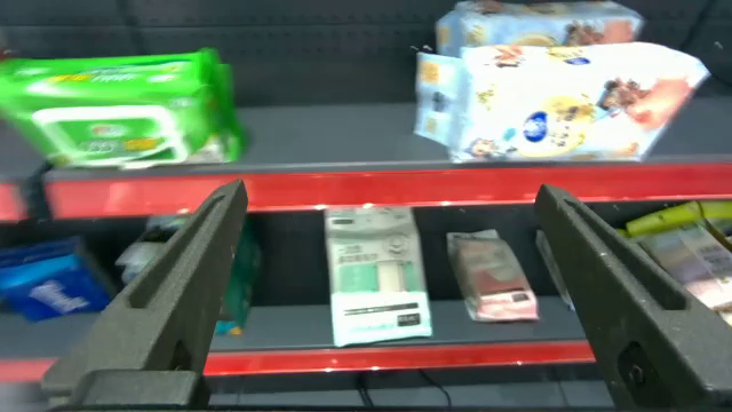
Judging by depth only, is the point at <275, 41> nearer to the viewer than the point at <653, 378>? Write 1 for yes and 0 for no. 0
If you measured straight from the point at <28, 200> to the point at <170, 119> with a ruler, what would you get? roughly 18.5 centimetres
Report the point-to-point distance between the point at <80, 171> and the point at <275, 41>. roughly 32.7 centimetres
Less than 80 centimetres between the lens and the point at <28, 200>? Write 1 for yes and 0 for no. 1
